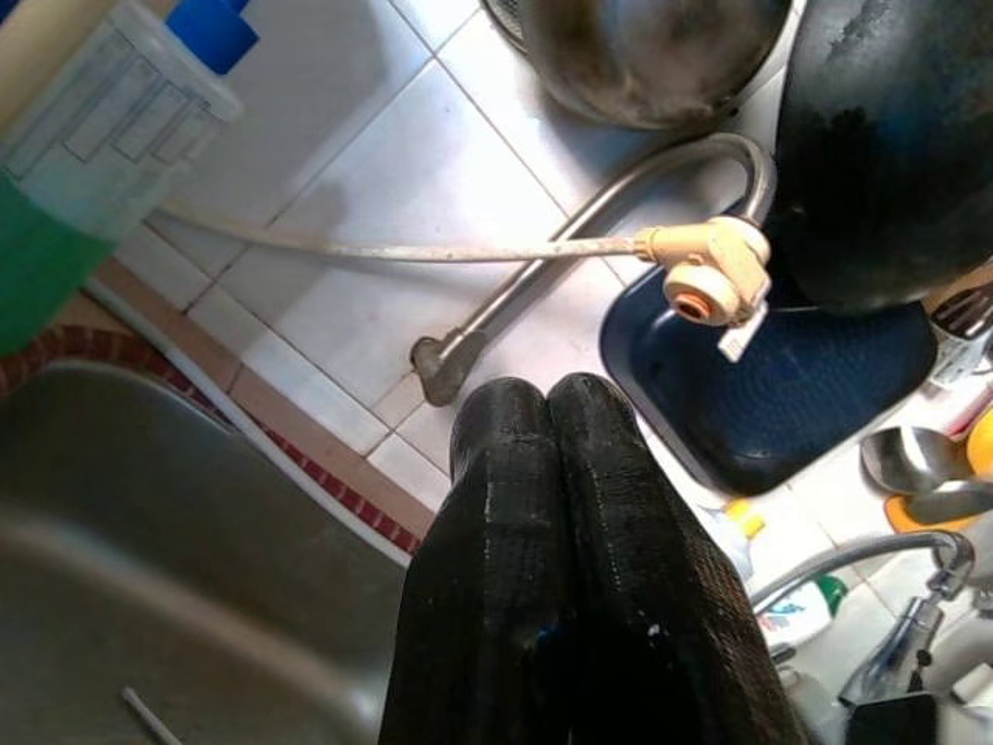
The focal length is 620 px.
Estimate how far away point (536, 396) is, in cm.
10.1
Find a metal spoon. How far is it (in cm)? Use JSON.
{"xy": [908, 458], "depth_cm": 63.8}
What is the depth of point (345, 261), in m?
0.489
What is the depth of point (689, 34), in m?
0.360
